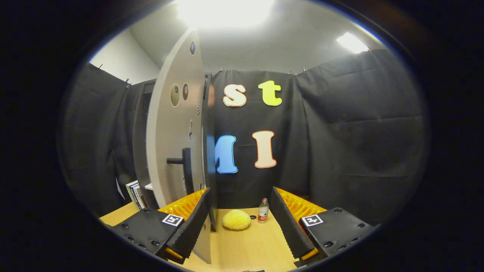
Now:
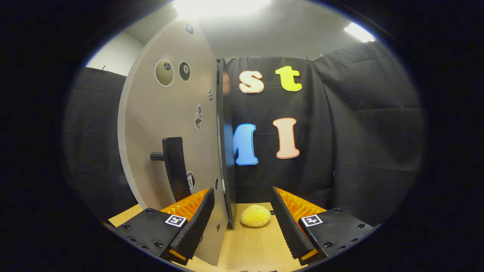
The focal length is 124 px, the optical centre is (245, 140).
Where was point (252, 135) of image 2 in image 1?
[232, 146]
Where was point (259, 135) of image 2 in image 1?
[239, 146]
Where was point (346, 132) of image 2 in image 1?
[321, 143]
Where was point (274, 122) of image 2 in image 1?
[253, 134]
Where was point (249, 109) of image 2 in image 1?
[231, 121]
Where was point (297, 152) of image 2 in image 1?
[274, 162]
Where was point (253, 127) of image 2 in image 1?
[234, 138]
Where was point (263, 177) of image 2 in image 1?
[242, 184]
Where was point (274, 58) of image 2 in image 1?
[259, 72]
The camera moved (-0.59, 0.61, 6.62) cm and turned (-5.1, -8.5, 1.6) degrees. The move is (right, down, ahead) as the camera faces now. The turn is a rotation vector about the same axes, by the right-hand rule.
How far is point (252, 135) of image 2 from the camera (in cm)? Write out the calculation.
Match in image 1: (232, 146)
Lens distortion: small
With the camera's turn undone = (232, 146) rotated by (5.1, 8.5, -1.6) degrees = (250, 135)
Shift in x = 250 - 252 = -2 px, too small to triangulate
Estimated depth ~ 82.8 cm
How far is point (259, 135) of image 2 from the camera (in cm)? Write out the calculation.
Match in image 1: (239, 146)
Lens distortion: small
With the camera's turn undone = (239, 146) rotated by (5.1, 8.5, -1.6) degrees = (257, 135)
Shift in x = 257 - 259 = -2 px, too small to triangulate
Estimated depth ~ 82.8 cm
